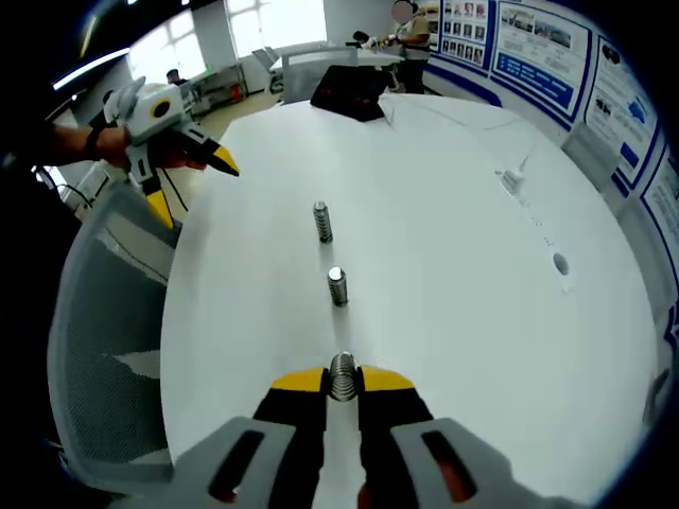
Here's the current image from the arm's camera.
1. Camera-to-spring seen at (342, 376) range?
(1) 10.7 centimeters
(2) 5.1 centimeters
1
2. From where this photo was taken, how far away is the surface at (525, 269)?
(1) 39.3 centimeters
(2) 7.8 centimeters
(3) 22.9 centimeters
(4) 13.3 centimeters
3
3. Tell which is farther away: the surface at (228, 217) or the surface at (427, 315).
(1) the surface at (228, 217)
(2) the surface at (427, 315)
1
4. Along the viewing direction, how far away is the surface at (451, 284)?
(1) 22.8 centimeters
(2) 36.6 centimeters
1
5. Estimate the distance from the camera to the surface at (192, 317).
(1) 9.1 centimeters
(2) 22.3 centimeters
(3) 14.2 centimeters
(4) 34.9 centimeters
2
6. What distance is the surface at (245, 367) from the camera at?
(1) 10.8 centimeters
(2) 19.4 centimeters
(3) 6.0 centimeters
2
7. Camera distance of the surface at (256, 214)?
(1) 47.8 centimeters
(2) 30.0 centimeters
2
